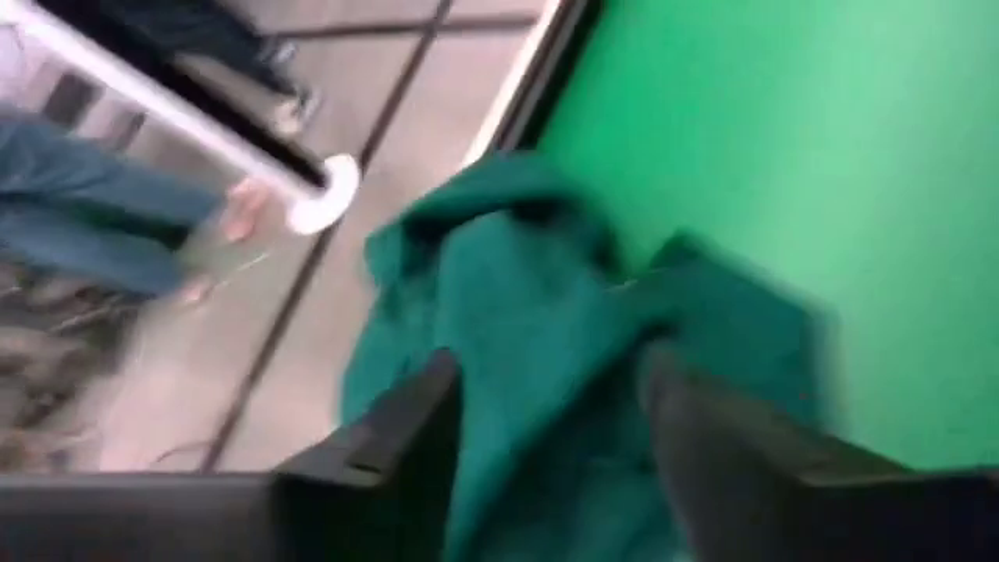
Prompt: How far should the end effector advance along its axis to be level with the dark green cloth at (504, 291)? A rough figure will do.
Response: 3 inches

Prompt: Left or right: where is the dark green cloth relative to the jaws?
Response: left

